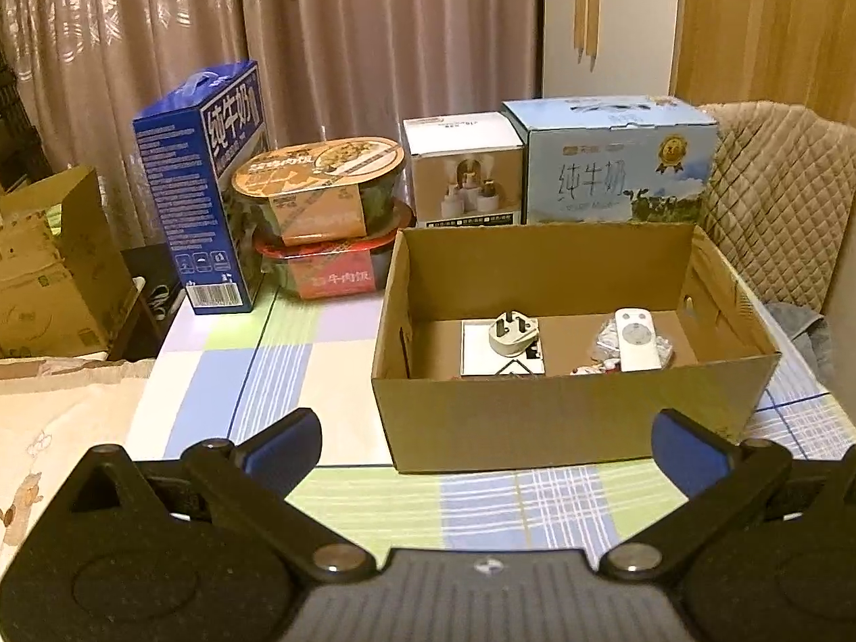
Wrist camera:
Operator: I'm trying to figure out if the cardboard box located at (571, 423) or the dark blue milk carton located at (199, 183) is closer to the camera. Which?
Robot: The cardboard box is nearer.
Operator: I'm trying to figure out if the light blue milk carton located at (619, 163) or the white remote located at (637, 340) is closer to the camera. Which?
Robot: The white remote is nearer.
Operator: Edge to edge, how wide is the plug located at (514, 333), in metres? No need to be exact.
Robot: Close to 0.05 m.
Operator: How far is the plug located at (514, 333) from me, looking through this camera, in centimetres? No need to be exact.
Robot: The camera is 54 cm from the plug located at (514, 333).
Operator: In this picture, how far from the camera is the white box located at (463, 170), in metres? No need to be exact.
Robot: I'd say 0.57 m.
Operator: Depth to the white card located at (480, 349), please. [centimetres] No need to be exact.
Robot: The white card located at (480, 349) sits about 55 cm away.
